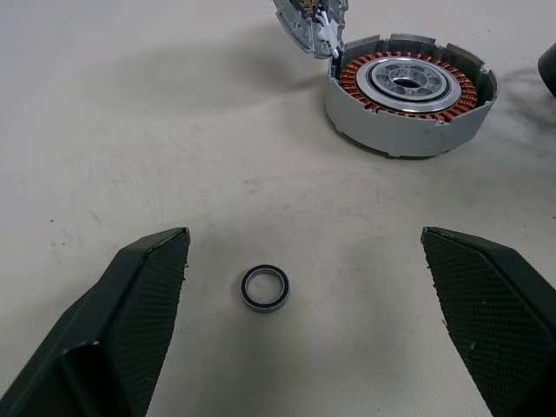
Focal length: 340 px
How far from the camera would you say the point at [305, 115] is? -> 0.208 meters
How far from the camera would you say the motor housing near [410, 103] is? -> 0.175 meters
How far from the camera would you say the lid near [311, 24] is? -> 0.183 meters
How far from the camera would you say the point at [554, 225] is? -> 0.154 meters
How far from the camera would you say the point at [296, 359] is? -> 0.118 meters
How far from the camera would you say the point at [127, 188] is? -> 0.169 meters
